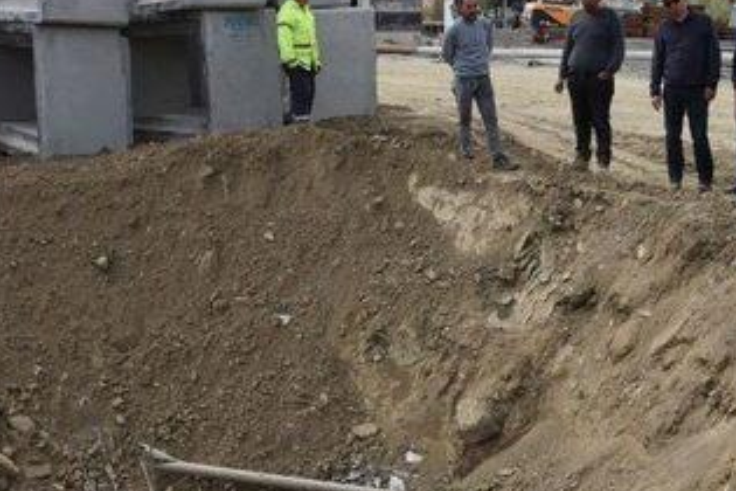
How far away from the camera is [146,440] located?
827 centimetres

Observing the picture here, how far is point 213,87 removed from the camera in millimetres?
10836

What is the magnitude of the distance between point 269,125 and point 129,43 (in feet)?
7.10

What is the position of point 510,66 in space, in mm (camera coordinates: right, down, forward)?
(2980, -3713, 24341)

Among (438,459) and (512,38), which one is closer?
(438,459)

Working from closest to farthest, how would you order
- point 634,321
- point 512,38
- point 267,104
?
point 634,321, point 267,104, point 512,38

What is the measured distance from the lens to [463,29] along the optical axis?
9.27 metres

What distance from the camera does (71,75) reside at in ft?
36.5

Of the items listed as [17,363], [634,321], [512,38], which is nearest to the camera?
[634,321]

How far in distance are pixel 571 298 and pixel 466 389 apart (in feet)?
3.11

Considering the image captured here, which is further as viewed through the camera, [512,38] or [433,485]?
[512,38]

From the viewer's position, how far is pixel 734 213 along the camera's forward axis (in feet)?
24.2

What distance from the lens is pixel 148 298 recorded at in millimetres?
9052

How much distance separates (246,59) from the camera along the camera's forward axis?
11.0 meters

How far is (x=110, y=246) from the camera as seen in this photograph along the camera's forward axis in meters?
9.30

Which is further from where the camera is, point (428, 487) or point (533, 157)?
point (533, 157)

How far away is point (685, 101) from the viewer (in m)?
8.29

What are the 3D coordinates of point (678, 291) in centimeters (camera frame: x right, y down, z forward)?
(188, 27, 695)

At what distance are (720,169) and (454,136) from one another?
7.67 ft

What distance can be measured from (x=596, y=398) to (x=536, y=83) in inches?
524

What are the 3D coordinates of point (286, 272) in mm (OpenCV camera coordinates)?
(-628, 211, 9025)

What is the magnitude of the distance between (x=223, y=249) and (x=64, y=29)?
3275 mm

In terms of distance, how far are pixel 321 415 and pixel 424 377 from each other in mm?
796
